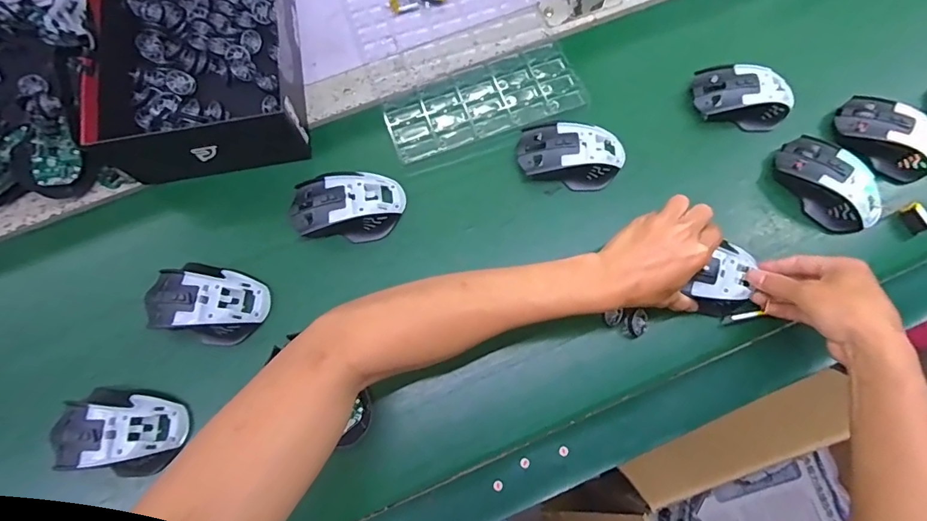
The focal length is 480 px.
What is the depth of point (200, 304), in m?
0.45
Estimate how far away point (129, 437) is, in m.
0.41
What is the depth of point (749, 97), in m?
0.52
